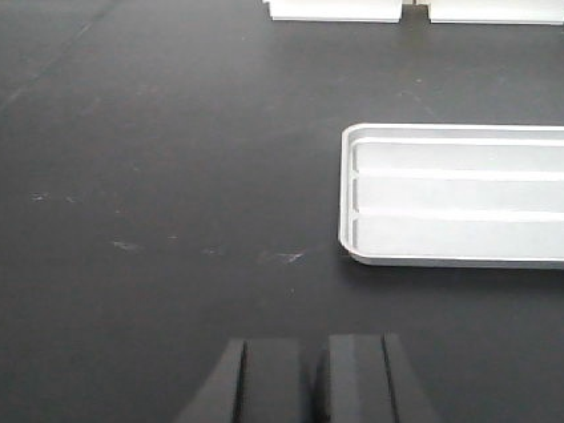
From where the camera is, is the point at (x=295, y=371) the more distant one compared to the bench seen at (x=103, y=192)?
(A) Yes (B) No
B
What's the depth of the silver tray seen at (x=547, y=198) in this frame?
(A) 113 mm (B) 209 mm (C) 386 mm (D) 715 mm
C
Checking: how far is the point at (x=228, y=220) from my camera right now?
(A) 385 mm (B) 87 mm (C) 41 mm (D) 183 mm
A
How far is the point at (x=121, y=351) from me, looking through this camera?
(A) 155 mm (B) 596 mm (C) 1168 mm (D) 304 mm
D
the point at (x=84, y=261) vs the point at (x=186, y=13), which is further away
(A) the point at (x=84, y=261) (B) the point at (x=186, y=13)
B
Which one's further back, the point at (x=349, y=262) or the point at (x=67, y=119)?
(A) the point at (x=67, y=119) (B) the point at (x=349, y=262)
A
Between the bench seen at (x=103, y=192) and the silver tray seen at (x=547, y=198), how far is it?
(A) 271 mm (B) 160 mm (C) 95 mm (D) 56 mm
A
